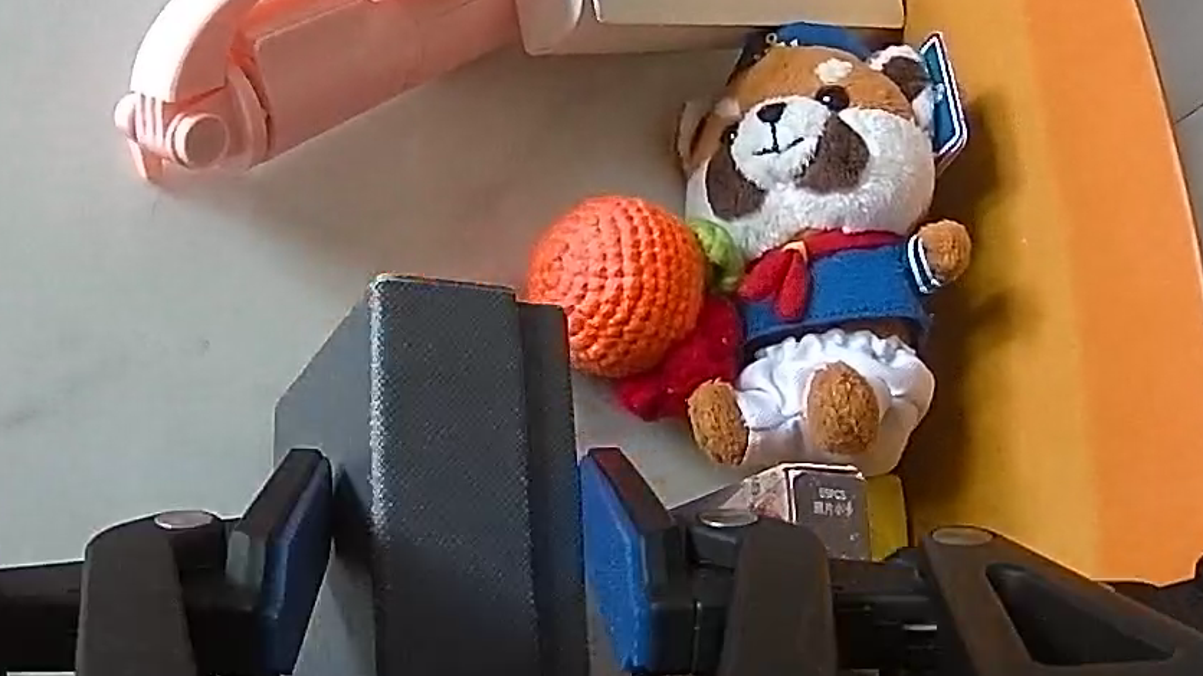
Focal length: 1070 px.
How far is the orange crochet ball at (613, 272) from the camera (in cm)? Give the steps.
Real size ≈ 3.8 cm
Endpoints: (570, 212), (668, 348)
Size in pixels = √((668 - 570)² + (348 - 212)²) = 168 px
Distance from the camera = focal length · real size / size in pixels = 1070 · 3.8 / 168 = 24.2 cm
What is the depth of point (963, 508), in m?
0.246
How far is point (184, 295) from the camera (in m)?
0.234
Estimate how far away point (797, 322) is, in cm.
24.0
